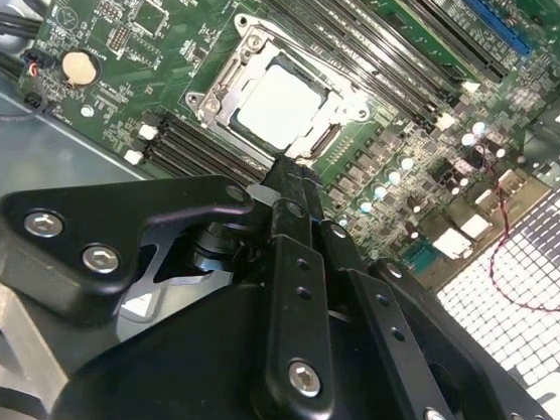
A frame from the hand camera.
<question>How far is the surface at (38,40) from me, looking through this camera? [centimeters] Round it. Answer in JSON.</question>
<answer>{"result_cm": 23}</answer>
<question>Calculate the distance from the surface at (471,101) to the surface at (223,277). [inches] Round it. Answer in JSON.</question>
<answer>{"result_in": 9}</answer>
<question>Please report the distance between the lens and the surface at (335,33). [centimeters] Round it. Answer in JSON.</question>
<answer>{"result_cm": 23}</answer>
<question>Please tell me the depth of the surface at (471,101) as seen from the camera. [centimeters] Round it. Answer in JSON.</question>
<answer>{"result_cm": 26}</answer>
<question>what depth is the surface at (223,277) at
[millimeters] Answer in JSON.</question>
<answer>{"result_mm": 114}</answer>
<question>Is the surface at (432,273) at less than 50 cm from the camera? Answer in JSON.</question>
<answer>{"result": true}</answer>
